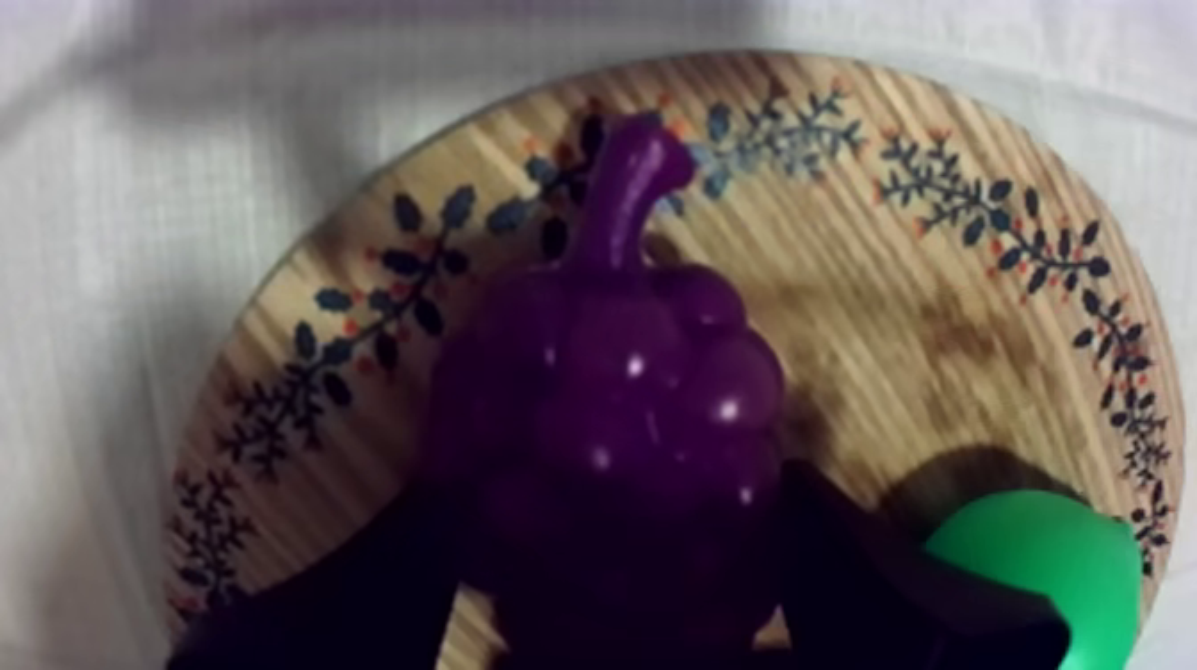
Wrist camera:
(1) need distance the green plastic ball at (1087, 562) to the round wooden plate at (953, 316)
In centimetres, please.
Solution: 7.1 centimetres
